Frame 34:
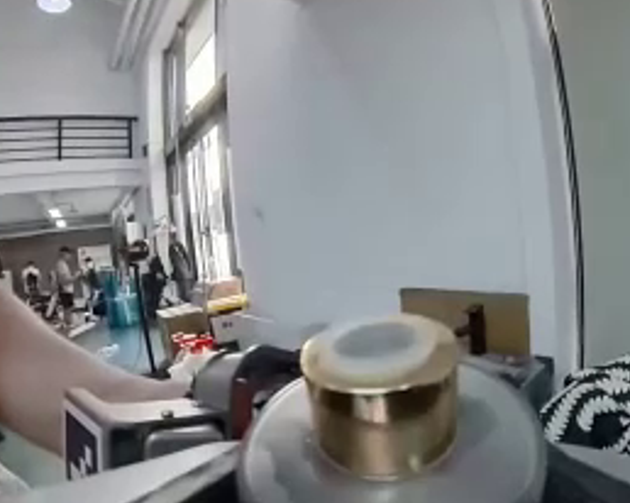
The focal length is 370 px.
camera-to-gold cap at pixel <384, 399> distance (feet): 0.2
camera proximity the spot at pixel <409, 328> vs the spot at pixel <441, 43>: spot at pixel <409, 328>
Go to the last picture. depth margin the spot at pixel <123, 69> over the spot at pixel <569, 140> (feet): 18.0
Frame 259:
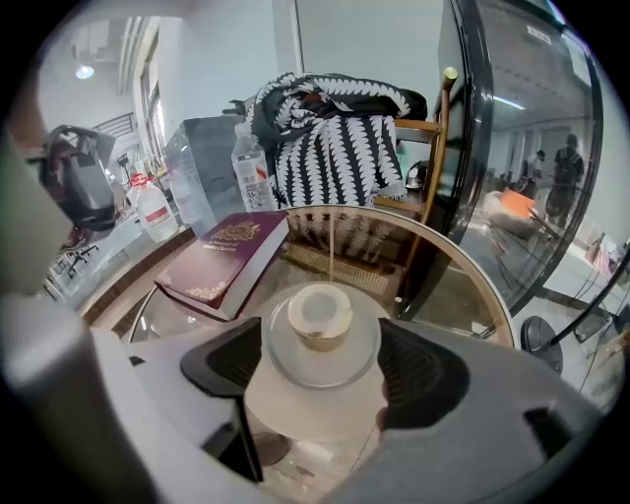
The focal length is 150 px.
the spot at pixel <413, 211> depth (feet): 1.2
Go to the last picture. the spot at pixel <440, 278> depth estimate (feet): 1.1
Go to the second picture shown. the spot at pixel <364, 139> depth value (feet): 1.1
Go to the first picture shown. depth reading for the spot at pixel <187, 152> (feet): 17.5
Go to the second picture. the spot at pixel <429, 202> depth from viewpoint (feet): 1.2
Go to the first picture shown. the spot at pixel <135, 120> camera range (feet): 22.3
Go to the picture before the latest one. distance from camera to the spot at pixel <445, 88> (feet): 4.4
